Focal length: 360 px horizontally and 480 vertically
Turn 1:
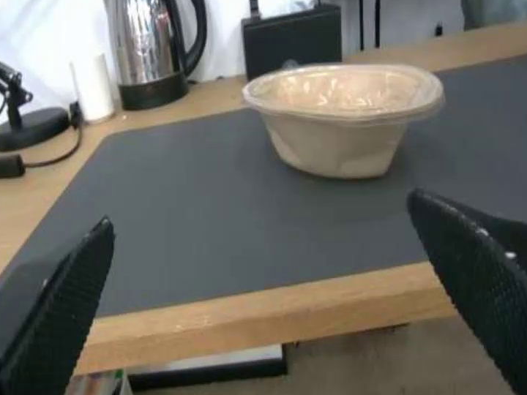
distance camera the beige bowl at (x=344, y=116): Close to 29.3 cm.
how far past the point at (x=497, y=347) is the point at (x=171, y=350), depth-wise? 13.1 cm, approximately.
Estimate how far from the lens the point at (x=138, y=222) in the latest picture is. Close to 32.9 cm.
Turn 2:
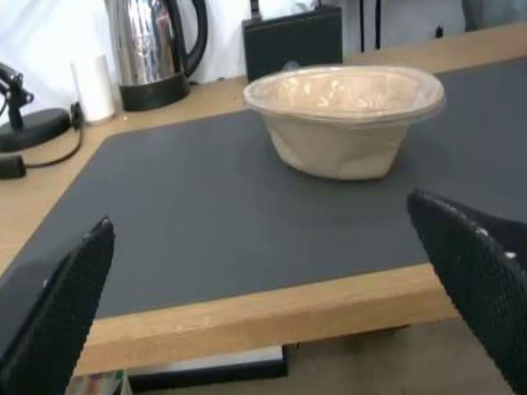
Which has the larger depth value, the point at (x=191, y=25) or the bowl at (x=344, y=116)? The point at (x=191, y=25) lies farther out.
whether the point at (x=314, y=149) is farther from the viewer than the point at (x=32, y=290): yep
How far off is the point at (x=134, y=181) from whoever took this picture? Approximately 41.0 cm.
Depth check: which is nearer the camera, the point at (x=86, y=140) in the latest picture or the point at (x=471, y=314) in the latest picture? the point at (x=471, y=314) in the latest picture
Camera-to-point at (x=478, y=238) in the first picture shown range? 9.7 cm from the camera.
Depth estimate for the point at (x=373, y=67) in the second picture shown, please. Looks like 39.8 cm.
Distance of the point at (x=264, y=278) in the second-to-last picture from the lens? It's 25.1 cm away.
